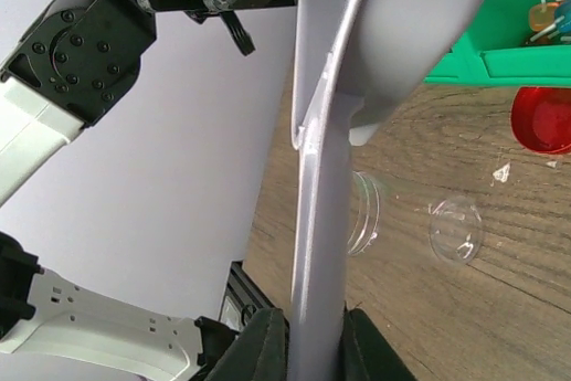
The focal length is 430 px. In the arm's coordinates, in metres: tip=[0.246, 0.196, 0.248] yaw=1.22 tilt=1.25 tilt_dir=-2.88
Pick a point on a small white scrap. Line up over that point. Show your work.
Small white scrap: pixel (501, 173)
Going straight down, the gripper lands: right of the image
Gap right in the image ≈ -0.101 m
Gap up in the image ≈ 0.139 m
Image right, in the arm's axes = (cos(yaw), sin(yaw)) = (cos(1.22), sin(1.22)) = (0.344, 0.939)
Image up, in the arm's axes = (-sin(yaw), cos(yaw)) = (-0.939, 0.344)
Move = gap right · image right + gap up · image up = -0.101 · (0.344, 0.939) + 0.139 · (-0.939, 0.344) = (-0.165, -0.047) m
Goal = tip + move = (0.246, 0.196) + (-0.165, -0.047) = (0.081, 0.149) m
Length of the move = √((-0.165)² + (-0.047)²) = 0.172 m
Lined up before the move (within 0.02 m)? 0.172 ≥ 0.02, so no
